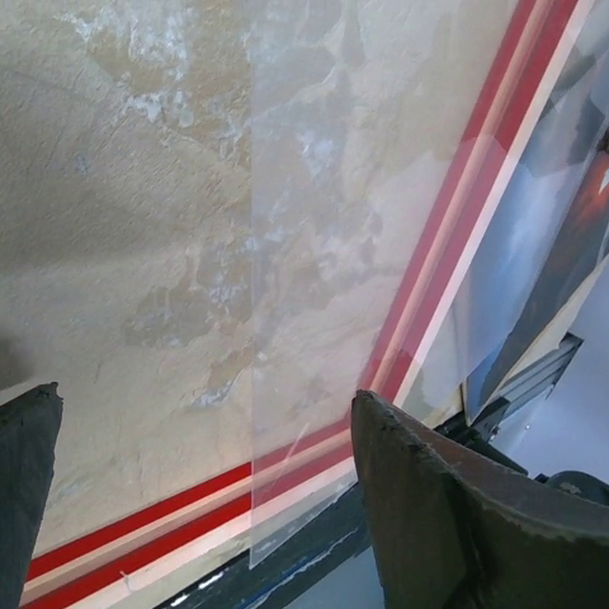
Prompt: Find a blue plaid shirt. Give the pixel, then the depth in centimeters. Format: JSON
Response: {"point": null, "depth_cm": null}

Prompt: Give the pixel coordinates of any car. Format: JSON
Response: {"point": null}

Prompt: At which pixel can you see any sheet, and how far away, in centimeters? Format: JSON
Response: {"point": [324, 254], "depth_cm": 22}

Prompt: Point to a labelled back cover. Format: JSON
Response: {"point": null}

